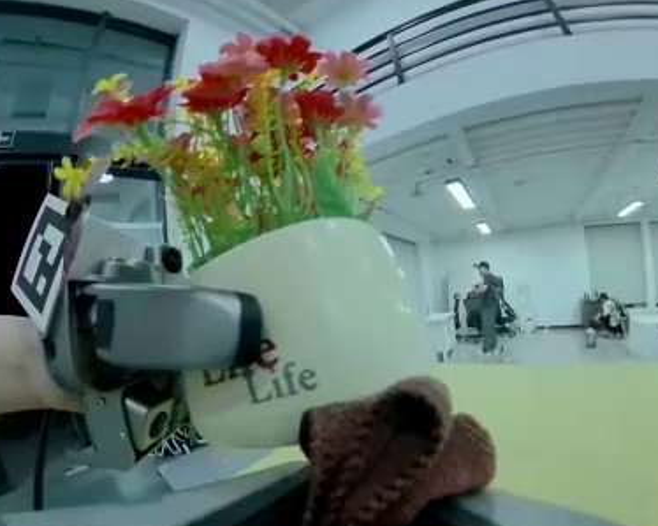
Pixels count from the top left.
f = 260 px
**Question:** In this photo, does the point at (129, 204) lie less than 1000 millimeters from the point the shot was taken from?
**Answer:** No

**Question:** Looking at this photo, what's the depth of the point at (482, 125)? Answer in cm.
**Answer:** 247.9 centimeters

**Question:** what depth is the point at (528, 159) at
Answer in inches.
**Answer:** 118.4 inches

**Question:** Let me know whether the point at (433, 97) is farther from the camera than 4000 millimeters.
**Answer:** No

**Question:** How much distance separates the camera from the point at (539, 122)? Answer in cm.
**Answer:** 226.5 centimeters

